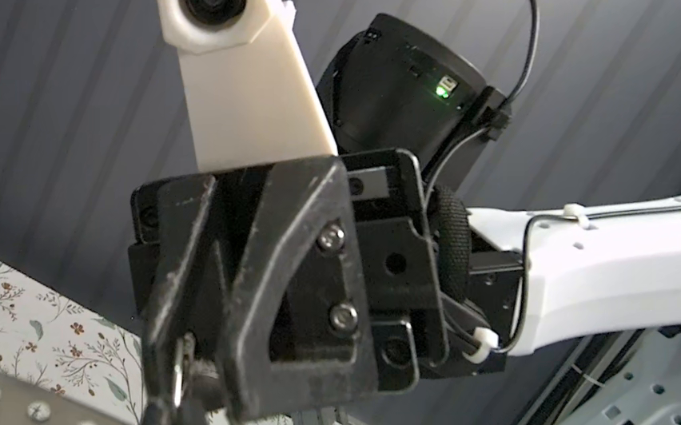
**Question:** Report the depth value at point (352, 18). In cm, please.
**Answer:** ~60.8 centimeters

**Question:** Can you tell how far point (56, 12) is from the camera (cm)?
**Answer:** ~54.1 centimeters

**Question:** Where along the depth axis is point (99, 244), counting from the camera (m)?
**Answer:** ~0.647 meters

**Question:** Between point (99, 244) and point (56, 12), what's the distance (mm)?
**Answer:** ~278 millimeters

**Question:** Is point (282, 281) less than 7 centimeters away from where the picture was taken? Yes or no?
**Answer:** no

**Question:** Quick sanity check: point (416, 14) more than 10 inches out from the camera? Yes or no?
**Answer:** yes

